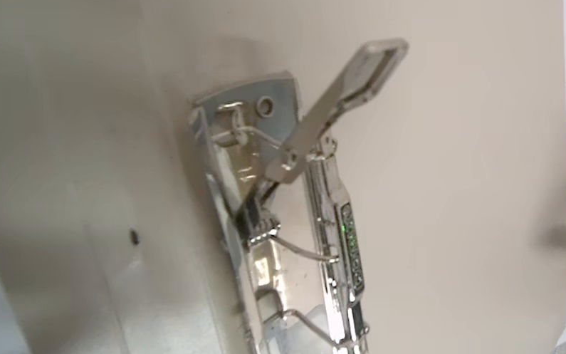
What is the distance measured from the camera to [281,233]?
13.6 cm

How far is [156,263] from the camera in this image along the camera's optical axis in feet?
0.413

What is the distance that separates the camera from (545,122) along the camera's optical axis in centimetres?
24.7

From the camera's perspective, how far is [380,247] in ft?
0.556

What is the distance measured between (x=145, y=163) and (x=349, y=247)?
6.2 cm

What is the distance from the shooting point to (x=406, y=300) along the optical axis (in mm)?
182

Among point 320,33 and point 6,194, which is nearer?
point 6,194

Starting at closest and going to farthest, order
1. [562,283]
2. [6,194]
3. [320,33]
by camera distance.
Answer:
[6,194]
[320,33]
[562,283]

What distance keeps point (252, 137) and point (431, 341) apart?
0.123m

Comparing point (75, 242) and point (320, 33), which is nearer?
point (75, 242)

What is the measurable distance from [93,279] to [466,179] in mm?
144

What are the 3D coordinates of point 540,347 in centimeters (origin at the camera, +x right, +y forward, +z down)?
(16.1, 27.2, 10.2)

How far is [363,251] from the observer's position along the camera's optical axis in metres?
0.165

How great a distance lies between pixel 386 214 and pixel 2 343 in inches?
4.22

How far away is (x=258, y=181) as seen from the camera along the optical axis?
0.129m

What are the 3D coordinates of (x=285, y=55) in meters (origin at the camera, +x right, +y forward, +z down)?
(0.002, 0.137, -0.032)

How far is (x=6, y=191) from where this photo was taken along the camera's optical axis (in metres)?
0.108

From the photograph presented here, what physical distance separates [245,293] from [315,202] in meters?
0.029

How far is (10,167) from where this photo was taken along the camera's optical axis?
0.108 metres

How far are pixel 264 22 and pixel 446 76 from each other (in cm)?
8.5

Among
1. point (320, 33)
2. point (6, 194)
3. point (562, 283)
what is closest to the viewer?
point (6, 194)

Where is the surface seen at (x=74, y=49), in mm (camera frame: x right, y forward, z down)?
(-39, 110, -25)
